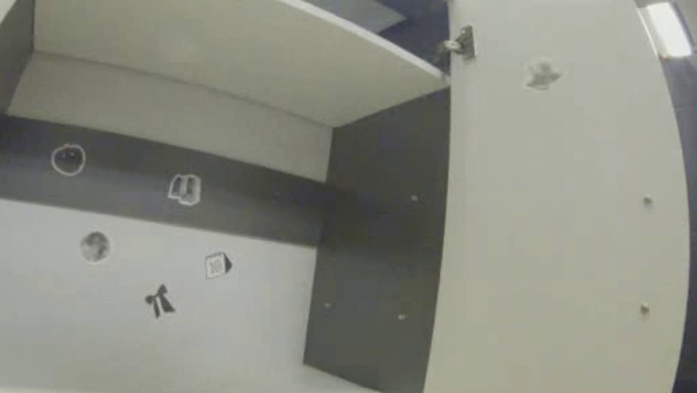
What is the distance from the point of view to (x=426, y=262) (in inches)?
19.45

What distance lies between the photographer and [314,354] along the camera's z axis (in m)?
0.612

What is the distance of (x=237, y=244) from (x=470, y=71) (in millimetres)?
417

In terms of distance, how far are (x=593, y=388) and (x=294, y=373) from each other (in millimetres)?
413

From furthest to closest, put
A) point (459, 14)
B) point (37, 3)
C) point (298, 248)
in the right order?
1. point (298, 248)
2. point (459, 14)
3. point (37, 3)

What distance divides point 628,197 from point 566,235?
72 mm

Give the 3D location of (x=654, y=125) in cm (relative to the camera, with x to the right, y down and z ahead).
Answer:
(27.0, -8.7, 31.1)

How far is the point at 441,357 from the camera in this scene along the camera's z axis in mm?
422

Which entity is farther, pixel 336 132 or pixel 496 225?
pixel 336 132

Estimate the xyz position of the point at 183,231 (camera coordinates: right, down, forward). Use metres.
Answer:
(-0.224, 0.048, 0.556)

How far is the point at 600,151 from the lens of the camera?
1.153 feet

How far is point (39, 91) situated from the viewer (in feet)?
1.488

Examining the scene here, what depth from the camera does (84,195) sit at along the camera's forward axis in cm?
47.7

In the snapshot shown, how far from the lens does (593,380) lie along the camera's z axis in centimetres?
28.8

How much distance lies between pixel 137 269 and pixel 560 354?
0.501 meters

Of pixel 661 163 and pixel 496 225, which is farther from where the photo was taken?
pixel 496 225

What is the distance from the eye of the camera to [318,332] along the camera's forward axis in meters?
0.620

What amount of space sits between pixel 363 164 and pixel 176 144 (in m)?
0.273

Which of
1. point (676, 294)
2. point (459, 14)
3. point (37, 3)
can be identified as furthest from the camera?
point (459, 14)

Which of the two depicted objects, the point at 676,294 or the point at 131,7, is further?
the point at 131,7

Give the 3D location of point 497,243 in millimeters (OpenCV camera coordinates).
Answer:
(150, 48, 416)

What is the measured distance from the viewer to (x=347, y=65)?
1.754ft

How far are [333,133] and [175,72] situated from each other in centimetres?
28.9
